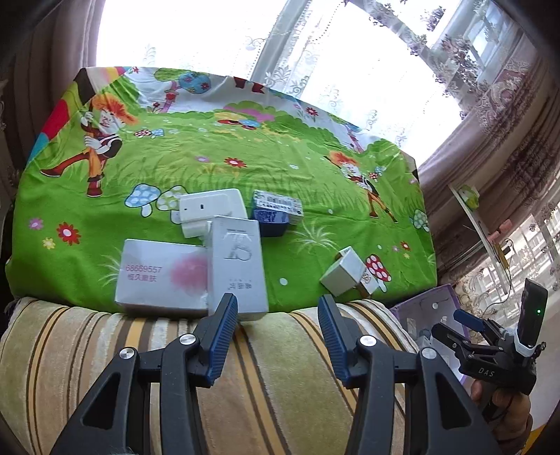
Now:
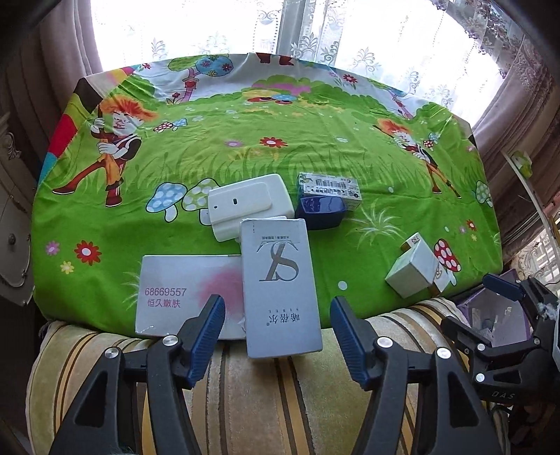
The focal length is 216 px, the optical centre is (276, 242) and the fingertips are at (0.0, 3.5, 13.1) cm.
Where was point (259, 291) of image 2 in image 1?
[222, 268]
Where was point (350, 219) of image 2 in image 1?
[292, 232]
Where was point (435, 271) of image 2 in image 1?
[363, 274]
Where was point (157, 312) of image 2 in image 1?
[136, 285]
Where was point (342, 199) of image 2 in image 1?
[287, 214]
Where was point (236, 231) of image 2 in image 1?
[201, 230]
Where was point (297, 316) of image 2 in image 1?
[249, 285]
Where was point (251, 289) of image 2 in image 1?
[216, 266]
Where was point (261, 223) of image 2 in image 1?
[227, 219]
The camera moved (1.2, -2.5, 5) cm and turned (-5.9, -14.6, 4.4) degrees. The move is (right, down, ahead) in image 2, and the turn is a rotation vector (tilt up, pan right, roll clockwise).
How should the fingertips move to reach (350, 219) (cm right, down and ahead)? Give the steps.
Same point in image 1: (292, 232)
Lens distortion: small
With the camera's turn undone = (292, 232) rotated by (5.9, 14.6, -4.4) degrees = (348, 205)
Parallax in y = 205 - 219 = -14 px
Pixels from centre = 205 - 242 = -37 px
Depth = (focal length * move down - pixels from centre * move ahead) / parallax = (216 * (-2.5) - (-37) * 5) / (-14) = (-540 - (-185)) / (-14) = -355 / (-14) = 25.4 cm
Right of the camera ~ 9.1 cm
Down from the camera ~ -2.7 cm
Offset = (right, down, depth) - fingertips = (9.1, -2.7, 25.4) - (0.0, 3.5, 13.1) = (9.1, -6.2, 12.3) cm
Between the fingers? no
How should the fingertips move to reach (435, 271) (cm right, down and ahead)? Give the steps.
Same point in image 1: (363, 274)
Lens distortion: too large to triangulate
Estimated depth ~ 17.4 cm
Right of the camera ~ 16.2 cm
Down from the camera ~ 2.9 cm
Offset = (right, down, depth) - fingertips = (16.2, 2.9, 17.4) - (0.0, 3.5, 13.1) = (16.2, -0.6, 4.3) cm
Between the fingers? no
